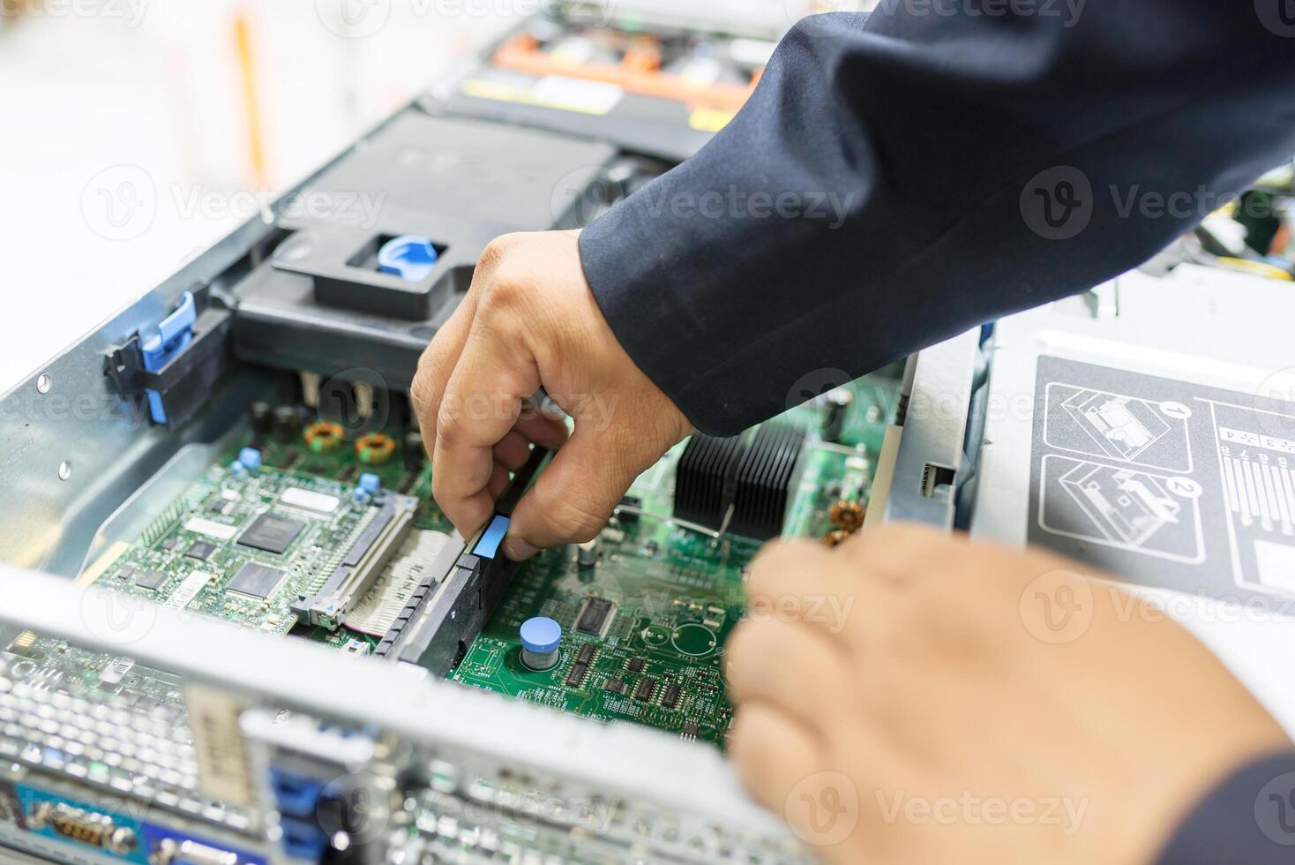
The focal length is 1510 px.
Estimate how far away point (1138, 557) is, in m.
0.416
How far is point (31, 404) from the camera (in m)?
0.467
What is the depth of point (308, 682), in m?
0.346
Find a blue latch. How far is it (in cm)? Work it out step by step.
Position in the image: (168, 346)
Edges: (153, 420), (187, 291)
Size in pixels = √((187 - 153)² + (420 - 291)²) = 133 px
Real size ≈ 4.5 cm
Depth = focal length × real size / size in pixels = 1510 × 4.5 / 133 = 51.1 cm
